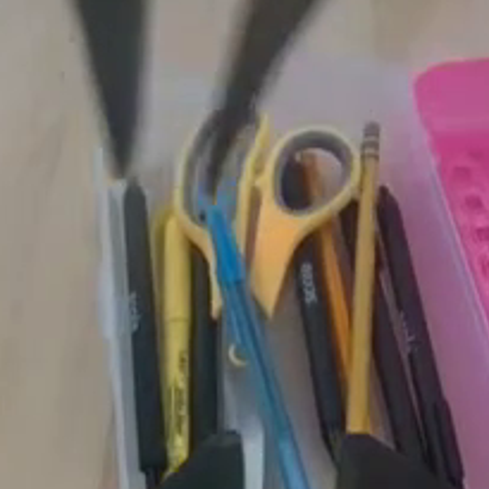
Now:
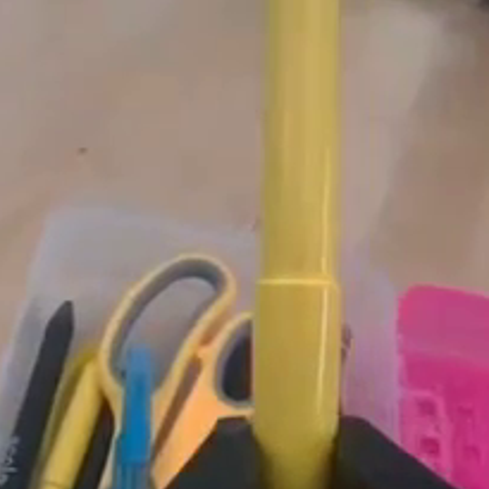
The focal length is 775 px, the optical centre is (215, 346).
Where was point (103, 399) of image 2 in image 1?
[190, 243]
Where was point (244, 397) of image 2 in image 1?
[305, 205]
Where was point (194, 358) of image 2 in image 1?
[253, 189]
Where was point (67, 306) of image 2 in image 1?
[133, 181]
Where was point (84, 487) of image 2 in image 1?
[200, 314]
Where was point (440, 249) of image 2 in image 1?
[436, 32]
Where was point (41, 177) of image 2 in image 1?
[69, 83]
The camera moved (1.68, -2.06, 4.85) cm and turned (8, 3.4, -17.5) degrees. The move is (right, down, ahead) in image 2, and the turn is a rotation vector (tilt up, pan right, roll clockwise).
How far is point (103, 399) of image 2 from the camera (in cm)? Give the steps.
In image 1: (190, 243)
Lens distortion: small
With the camera's turn undone = (190, 243) rotated by (-8, -3.4, 17.5) degrees = (161, 340)
Disparity in y = 340 - 399 = -59 px
Pixels from centre = 340 - 346 = -6 px
Depth = (focal length * move down - pixels from centre * move ahead) / disparity = (775 * (-2.06) - (-6) * 4.85) / (-59) = (-1596.5 - (-29.1)) / (-59) = -1567.4 / (-59) = 26.6 cm
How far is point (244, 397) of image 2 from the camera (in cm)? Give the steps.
In image 1: (305, 205)
Lens distortion: small
With the camera's turn undone = (305, 205) rotated by (-8, -3.4, 17.5) degrees = (280, 339)
Disparity in y = 339 - 397 = -58 px
Pixels from centre = 339 - 346 = -7 px
Depth = (focal length * move down - pixels from centre * move ahead) / disparity = (775 * (-2.06) - (-7) * 4.85) / (-58) = (-1596.5 - (-33.95)) / (-58) = -1562.55 / (-58) = 26.9 cm
